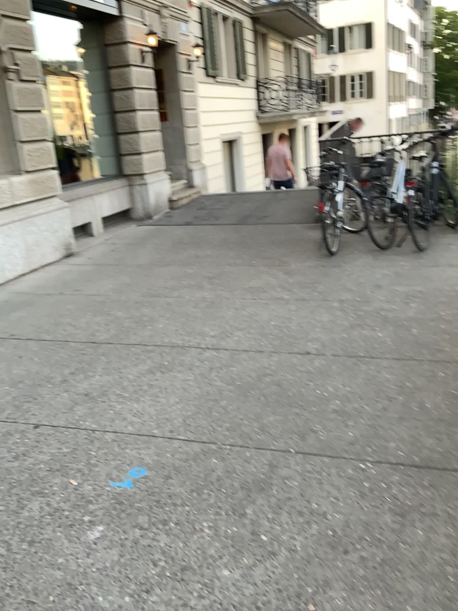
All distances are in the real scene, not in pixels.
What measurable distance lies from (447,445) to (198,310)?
245 centimetres

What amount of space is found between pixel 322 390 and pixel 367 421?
15.5 inches

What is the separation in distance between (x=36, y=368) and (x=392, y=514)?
8.00 ft

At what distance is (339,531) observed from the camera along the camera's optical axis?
214 centimetres

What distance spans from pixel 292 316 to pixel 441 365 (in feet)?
4.13

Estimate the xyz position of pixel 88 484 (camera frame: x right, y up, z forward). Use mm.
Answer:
(-593, -755, 2504)

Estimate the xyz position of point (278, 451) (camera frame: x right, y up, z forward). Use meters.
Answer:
(0.22, -0.65, 2.67)

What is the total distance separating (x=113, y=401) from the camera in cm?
325

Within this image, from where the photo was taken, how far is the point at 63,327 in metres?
4.53

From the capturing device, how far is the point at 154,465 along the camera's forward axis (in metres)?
2.62

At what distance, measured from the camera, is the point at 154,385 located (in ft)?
11.3

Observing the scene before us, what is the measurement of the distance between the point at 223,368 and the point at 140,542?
5.07ft

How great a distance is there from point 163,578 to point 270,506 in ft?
1.68

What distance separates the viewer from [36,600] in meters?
1.92

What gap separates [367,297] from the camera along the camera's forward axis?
470cm

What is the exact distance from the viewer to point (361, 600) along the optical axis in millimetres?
1840

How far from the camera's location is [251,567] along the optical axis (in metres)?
2.01

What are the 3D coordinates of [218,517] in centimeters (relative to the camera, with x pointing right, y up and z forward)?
(-4, -80, 226)
